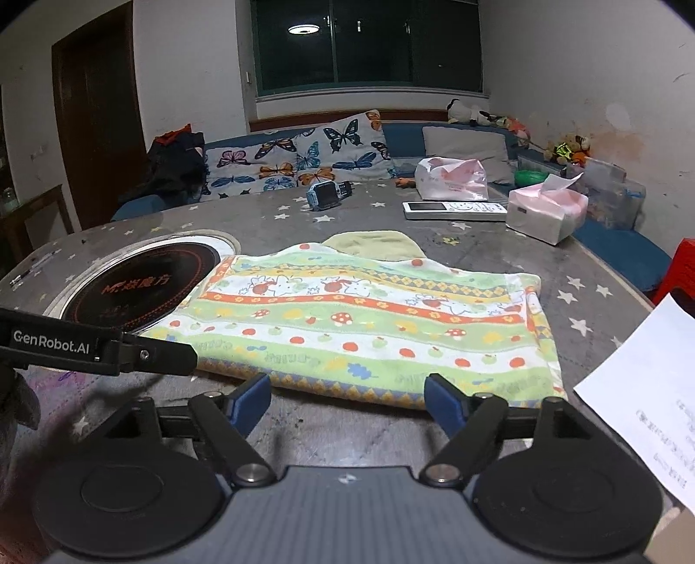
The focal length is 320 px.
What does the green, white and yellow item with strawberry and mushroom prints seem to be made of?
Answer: It seems to be made of soft fabric.
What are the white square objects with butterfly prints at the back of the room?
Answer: They are cushions resting on the blue sofa.
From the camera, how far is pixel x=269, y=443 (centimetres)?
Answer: That's 17.1 centimeters.
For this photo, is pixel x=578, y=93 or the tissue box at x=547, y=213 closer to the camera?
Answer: I'd say the tissue box at x=547, y=213.
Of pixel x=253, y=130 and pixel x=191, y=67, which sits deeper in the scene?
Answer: Farther: pixel x=253, y=130
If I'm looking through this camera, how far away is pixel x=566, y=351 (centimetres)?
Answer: About 21.0 centimeters.
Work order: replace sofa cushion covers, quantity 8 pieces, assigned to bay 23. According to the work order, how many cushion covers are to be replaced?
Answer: 8 pieces
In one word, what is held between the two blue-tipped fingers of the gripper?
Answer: Nothing
